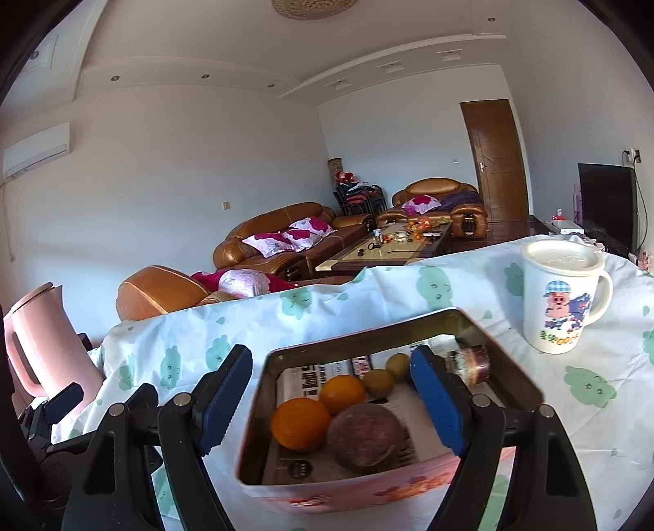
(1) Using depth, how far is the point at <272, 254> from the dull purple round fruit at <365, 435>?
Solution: 233 cm
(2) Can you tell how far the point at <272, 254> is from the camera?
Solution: 236 cm
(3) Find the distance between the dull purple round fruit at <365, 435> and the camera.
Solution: 13 cm
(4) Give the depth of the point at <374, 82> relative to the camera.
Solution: 334 cm
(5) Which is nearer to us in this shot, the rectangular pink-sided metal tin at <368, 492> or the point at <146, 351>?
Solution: The rectangular pink-sided metal tin at <368, 492>
